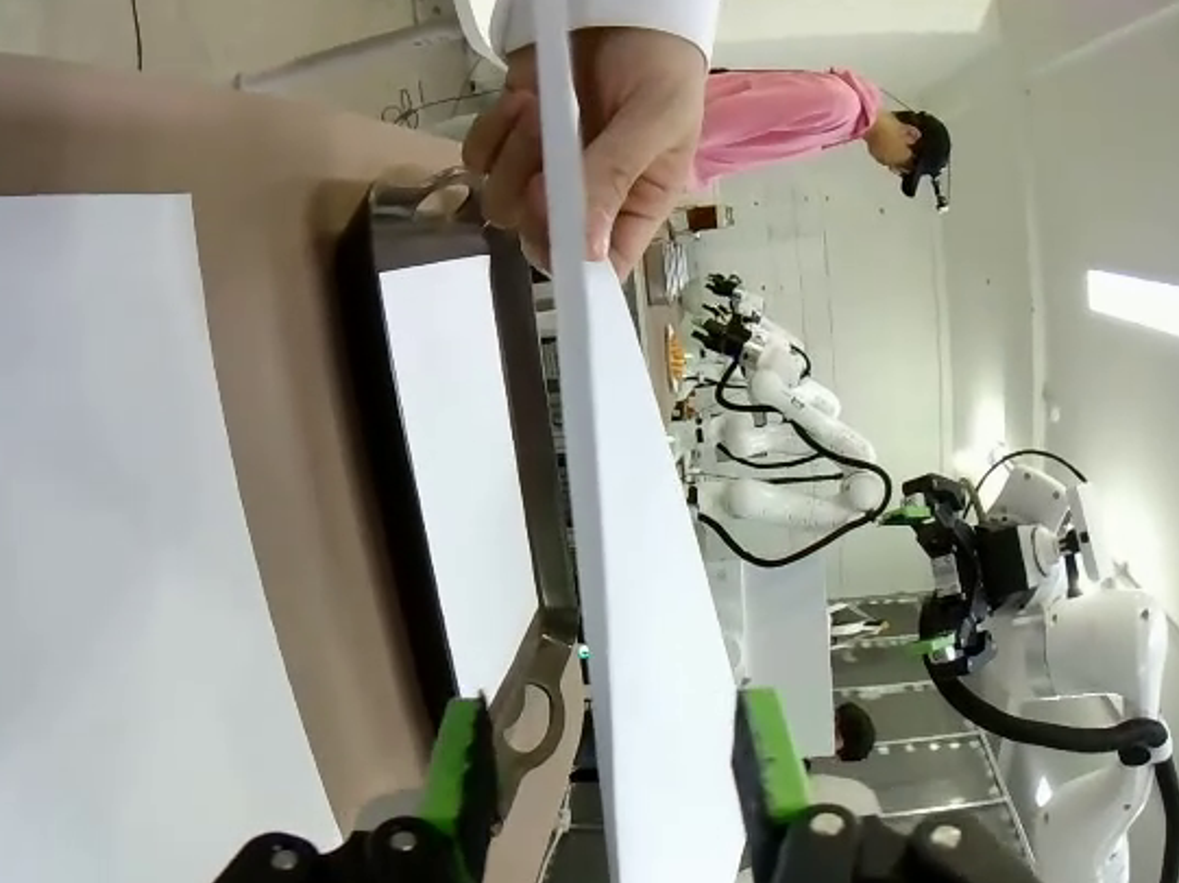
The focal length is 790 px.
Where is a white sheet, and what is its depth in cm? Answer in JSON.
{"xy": [439, 310], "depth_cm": 48.8}
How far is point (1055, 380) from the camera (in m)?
3.262
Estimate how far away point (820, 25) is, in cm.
323.6
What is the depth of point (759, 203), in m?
4.846
